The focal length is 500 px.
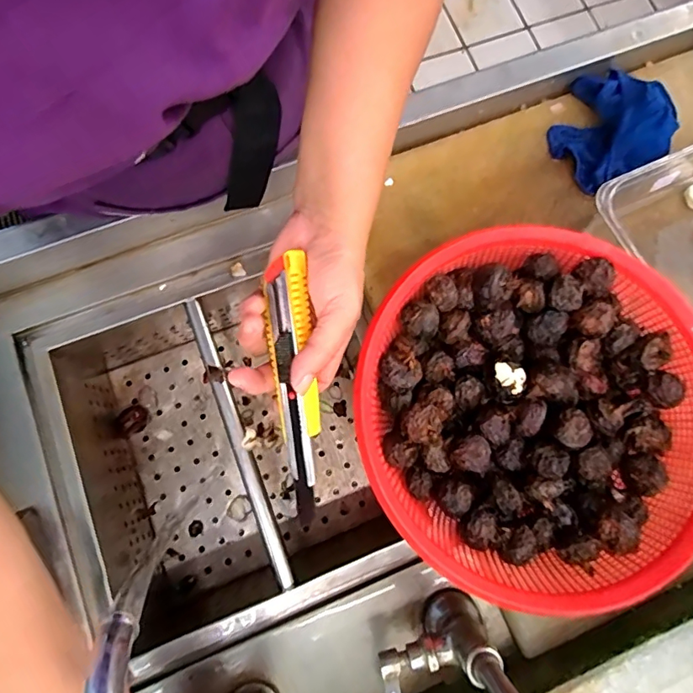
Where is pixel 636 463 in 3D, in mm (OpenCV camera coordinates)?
(239, 96, 422)

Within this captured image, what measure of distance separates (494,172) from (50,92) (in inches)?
17.85

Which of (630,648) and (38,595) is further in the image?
(630,648)

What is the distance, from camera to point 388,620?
1.557ft

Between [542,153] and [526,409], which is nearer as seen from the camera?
[526,409]

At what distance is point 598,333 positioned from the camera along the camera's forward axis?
414 millimetres

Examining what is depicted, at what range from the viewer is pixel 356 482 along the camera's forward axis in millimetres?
639

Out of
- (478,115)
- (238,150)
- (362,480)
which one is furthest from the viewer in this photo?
(362,480)

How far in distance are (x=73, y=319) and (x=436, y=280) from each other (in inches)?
14.58

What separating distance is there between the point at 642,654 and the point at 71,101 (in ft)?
1.69

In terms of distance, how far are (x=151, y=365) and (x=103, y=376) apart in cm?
6.0

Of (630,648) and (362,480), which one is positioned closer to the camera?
(630,648)

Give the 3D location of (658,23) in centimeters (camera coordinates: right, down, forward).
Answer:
(34.0, -35.3, 53.0)

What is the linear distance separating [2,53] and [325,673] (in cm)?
50.1

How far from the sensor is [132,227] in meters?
0.50

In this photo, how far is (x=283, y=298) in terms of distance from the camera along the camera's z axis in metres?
0.33

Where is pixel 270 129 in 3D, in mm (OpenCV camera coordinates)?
(-57, -161, 360)

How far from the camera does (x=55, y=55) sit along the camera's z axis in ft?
0.59

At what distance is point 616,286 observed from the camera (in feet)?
1.43

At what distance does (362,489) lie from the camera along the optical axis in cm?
63.6

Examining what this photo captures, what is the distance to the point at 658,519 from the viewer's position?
16.31 inches

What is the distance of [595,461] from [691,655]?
0.14 meters

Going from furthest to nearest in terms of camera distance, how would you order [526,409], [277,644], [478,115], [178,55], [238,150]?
[478,115] → [277,644] → [526,409] → [238,150] → [178,55]
